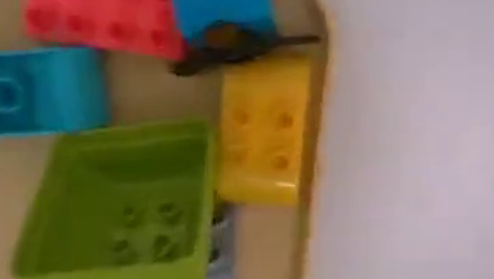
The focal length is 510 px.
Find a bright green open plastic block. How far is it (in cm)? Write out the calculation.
Pixel: (119, 212)
Edges: (28, 215), (212, 215)
Span in the image = 212 - 28 = 184 px
Actual span ~ 6.4 cm
Distance = focal length * actual span / span in the image = 510 * 6.4 / 184 = 17.7 cm
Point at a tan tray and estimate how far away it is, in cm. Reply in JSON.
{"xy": [299, 228], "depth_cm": 21.8}
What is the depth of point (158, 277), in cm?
16.8
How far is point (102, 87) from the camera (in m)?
0.204
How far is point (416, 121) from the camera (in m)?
0.210
